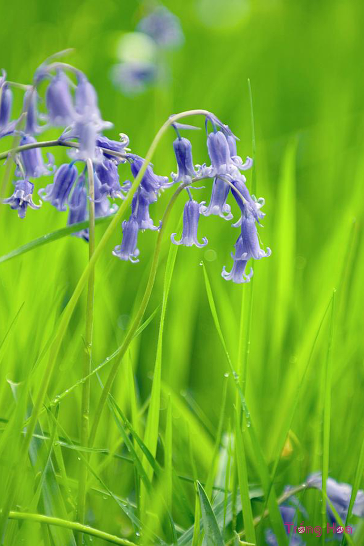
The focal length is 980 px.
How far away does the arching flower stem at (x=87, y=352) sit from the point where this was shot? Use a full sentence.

The arching flower stem at (x=87, y=352) is at a depth of 37.5 cm.

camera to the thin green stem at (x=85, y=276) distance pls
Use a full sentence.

The estimated depth of the thin green stem at (x=85, y=276) from the camera is 34.1 cm.

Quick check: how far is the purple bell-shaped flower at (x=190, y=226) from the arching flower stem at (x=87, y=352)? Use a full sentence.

The arching flower stem at (x=87, y=352) lies at a distance from the purple bell-shaped flower at (x=190, y=226) of about 6.3 cm.

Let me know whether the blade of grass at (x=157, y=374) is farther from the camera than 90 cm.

Nope.

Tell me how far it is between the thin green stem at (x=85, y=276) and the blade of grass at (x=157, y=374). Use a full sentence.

The thin green stem at (x=85, y=276) and the blade of grass at (x=157, y=374) are 7.8 cm apart.

